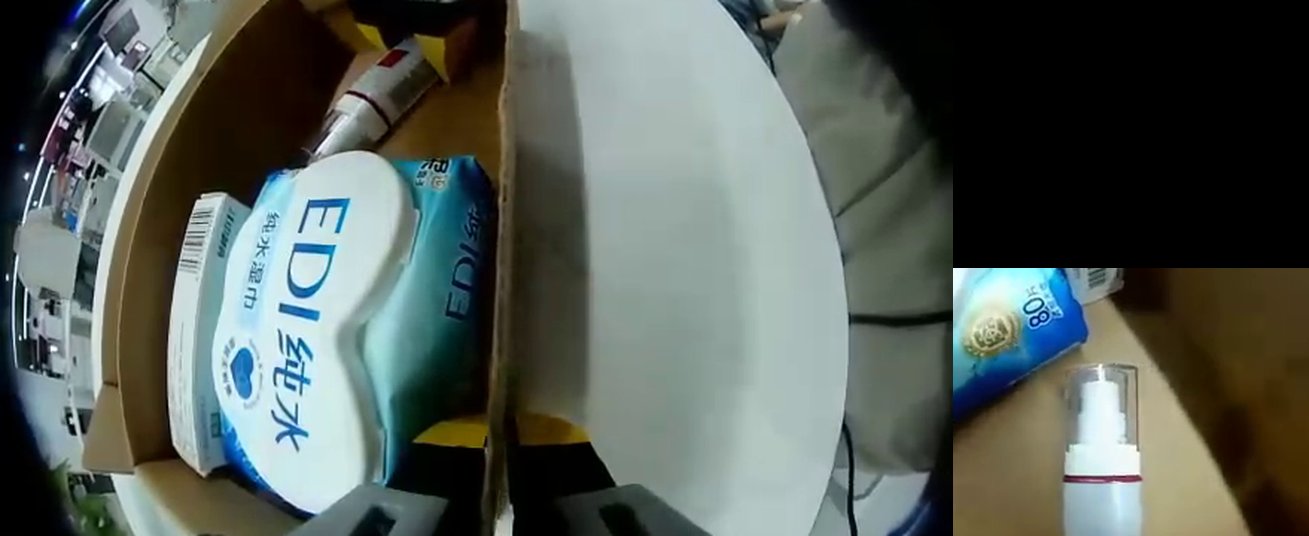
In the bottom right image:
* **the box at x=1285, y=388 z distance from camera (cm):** 8.3
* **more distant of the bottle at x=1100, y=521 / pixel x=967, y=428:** pixel x=967, y=428
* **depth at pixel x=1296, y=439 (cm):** 8.8
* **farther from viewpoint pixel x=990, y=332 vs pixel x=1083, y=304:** pixel x=1083, y=304
